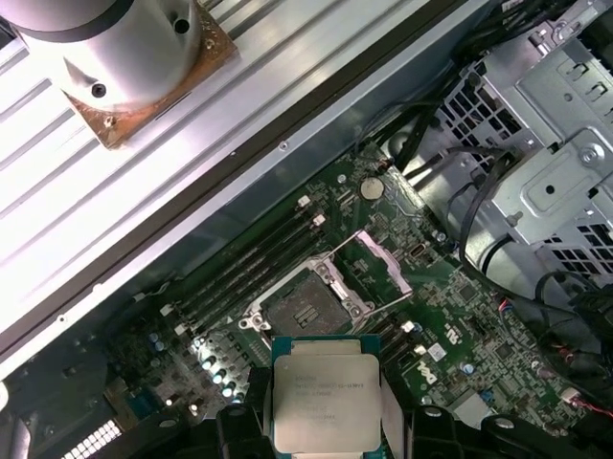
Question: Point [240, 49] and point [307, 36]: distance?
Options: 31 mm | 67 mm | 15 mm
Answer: 67 mm

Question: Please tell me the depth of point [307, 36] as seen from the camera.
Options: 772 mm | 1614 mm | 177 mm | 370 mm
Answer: 370 mm

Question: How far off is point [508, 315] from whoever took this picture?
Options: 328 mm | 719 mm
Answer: 328 mm

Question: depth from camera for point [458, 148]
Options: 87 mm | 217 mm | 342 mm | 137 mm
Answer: 342 mm

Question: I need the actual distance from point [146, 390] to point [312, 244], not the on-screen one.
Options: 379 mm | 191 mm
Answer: 191 mm

